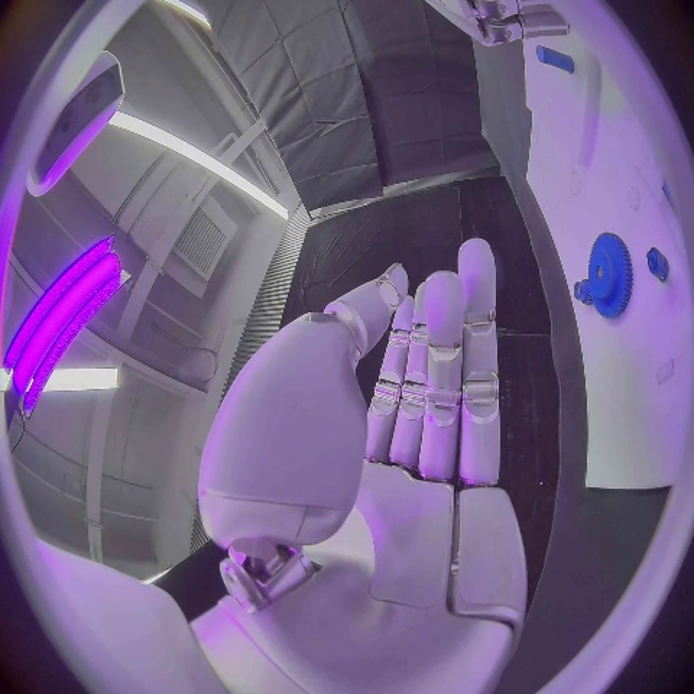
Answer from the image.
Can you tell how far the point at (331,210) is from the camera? approx. 1.298 metres
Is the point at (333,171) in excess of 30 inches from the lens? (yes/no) yes
